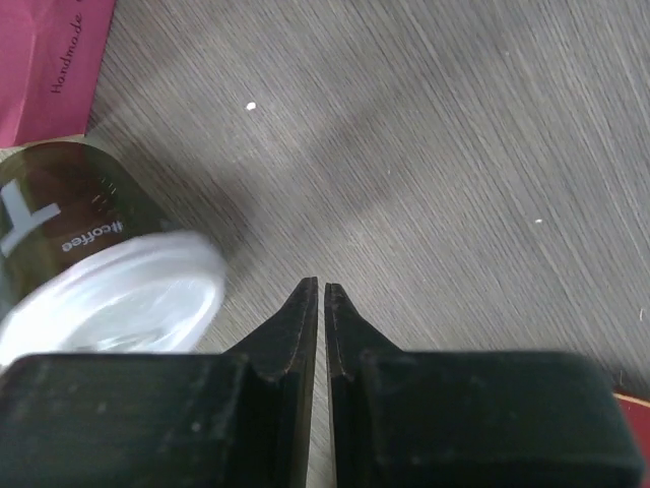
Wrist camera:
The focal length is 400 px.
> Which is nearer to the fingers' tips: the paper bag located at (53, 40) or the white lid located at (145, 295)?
the white lid
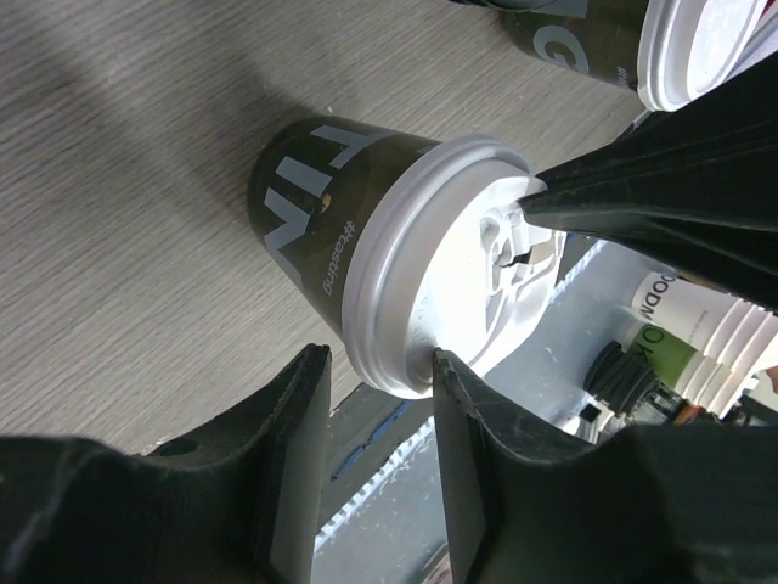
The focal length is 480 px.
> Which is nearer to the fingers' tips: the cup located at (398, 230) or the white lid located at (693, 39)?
the cup
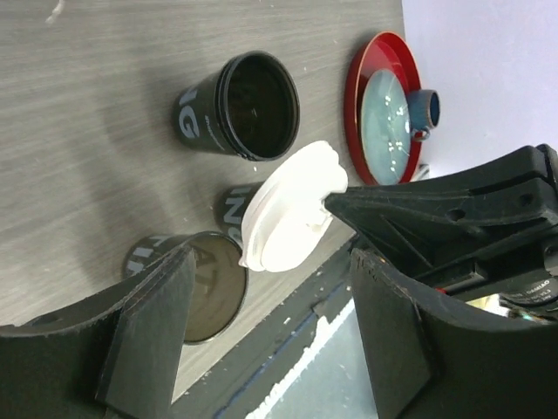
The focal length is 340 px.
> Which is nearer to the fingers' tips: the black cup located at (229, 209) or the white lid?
the white lid
